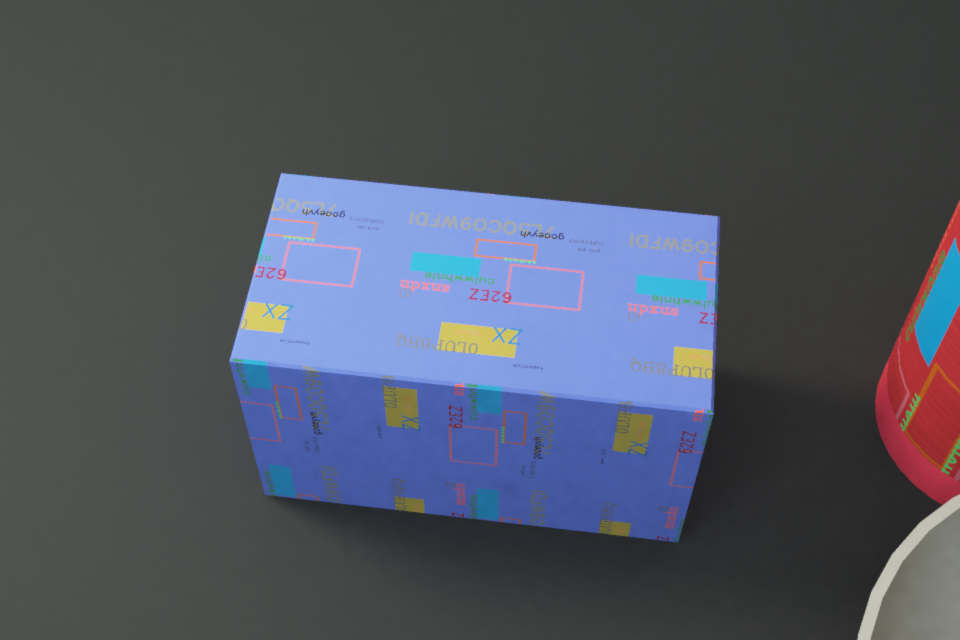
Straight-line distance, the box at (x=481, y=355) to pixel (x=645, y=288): 1.9 in.
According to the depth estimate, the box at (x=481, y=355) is 13.6 in from the camera.
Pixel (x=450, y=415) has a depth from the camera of 13.9 in.
